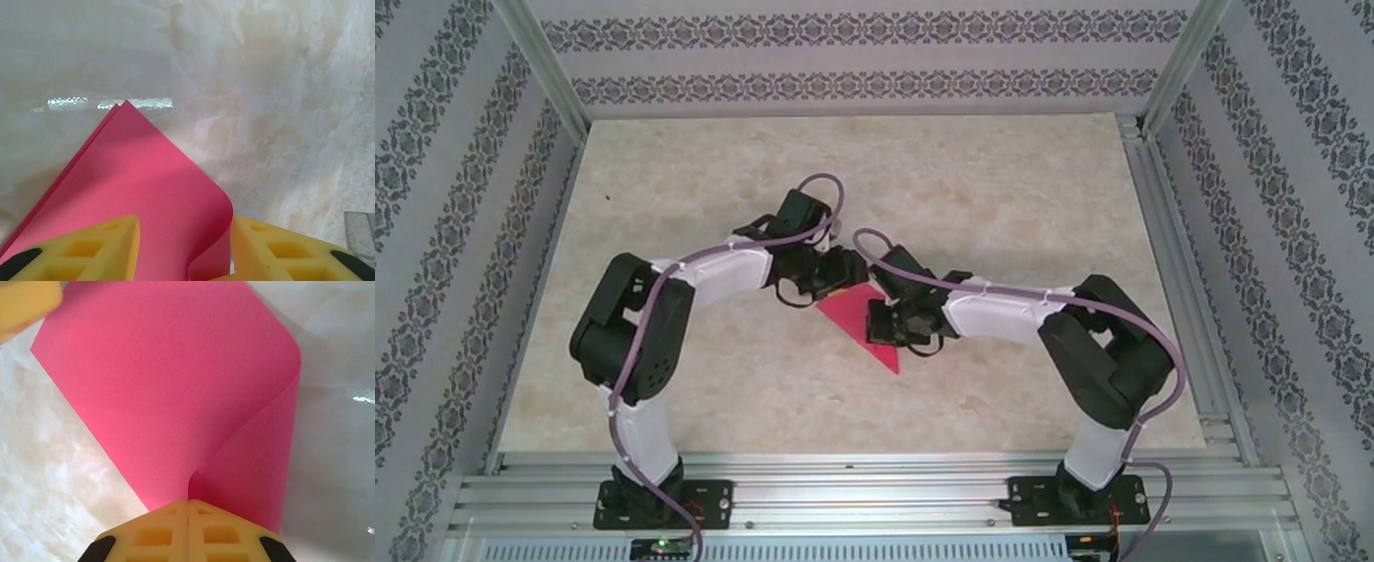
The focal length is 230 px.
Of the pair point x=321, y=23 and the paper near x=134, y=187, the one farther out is point x=321, y=23.
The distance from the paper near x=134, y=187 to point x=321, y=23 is 212 millimetres.
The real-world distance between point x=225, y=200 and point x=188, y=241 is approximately 40 millimetres.
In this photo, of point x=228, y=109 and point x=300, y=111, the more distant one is point x=300, y=111.
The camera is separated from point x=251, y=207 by 196 millimetres.
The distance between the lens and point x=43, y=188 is 97 millimetres.
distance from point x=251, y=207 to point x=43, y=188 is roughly 158 millimetres
